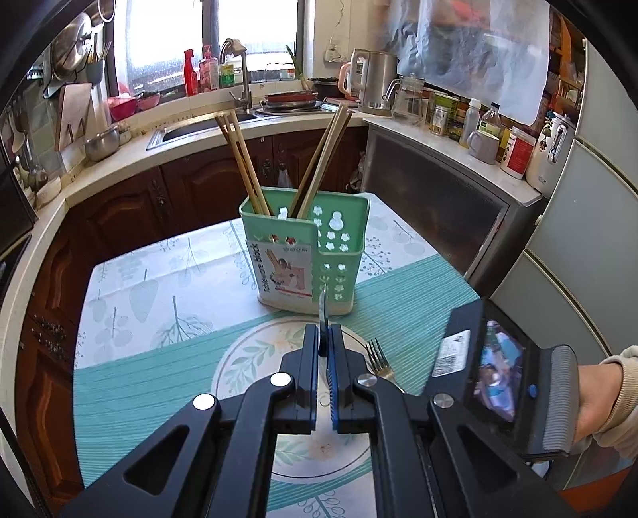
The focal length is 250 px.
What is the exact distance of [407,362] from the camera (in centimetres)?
26.3

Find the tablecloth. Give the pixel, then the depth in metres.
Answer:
[158, 287], 0.322 metres

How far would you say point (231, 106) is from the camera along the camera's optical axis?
905mm

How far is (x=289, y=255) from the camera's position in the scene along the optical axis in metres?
0.239

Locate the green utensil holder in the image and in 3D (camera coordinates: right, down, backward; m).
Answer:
[305, 255], at (-0.012, -0.015, -0.237)

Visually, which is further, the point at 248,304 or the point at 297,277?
the point at 248,304

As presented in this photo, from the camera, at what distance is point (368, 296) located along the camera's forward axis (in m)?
0.329

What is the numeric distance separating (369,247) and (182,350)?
31.9 cm

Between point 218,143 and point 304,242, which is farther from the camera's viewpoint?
point 218,143

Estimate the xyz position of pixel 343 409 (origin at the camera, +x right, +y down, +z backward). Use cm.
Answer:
(0.8, 4.3, -6.8)

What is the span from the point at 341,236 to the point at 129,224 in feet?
2.212

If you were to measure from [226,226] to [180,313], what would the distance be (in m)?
0.192

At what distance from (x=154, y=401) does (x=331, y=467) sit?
8.12 inches

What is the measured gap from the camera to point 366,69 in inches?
27.70

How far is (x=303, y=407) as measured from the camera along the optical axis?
70mm

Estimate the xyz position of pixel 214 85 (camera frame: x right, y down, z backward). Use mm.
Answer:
(-483, -866, -836)

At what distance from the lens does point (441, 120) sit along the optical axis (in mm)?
646

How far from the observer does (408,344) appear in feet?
0.915

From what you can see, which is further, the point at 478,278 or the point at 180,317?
the point at 478,278
